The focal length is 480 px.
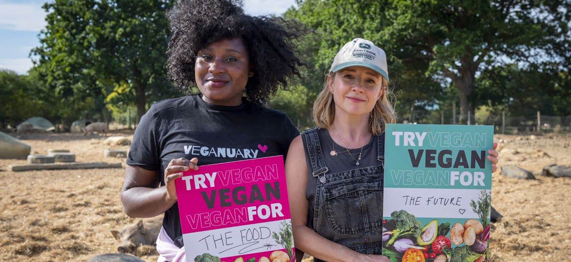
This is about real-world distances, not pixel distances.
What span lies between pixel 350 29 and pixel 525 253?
17.9 m

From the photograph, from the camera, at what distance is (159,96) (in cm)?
2672

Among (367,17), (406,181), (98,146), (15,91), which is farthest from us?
(15,91)

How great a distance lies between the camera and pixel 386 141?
7.11ft

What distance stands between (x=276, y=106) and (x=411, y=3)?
45.4 ft

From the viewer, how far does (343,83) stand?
2.24m

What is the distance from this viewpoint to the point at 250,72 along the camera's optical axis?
2.73 m

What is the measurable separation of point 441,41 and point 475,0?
2887 millimetres

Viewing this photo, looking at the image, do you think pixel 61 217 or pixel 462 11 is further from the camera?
pixel 462 11

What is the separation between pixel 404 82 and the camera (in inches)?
1175

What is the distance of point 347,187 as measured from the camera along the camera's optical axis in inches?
86.8

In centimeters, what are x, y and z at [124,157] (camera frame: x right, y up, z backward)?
(-492, -81, -1458)

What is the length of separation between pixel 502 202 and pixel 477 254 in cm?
680

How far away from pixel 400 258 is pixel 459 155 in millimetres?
538

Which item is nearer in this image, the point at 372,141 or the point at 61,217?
the point at 372,141

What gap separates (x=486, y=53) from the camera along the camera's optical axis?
21906 millimetres

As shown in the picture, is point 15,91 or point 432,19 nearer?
point 432,19

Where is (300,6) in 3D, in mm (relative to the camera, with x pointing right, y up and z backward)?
(1029, 8597, -33031)

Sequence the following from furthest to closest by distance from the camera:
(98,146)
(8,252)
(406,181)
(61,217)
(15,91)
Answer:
(15,91), (98,146), (61,217), (8,252), (406,181)

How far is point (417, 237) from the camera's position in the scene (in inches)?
83.3

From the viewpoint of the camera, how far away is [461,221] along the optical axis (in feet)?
7.04

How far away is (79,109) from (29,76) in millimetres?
5261

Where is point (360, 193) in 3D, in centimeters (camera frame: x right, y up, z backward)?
(35, -29, -221)
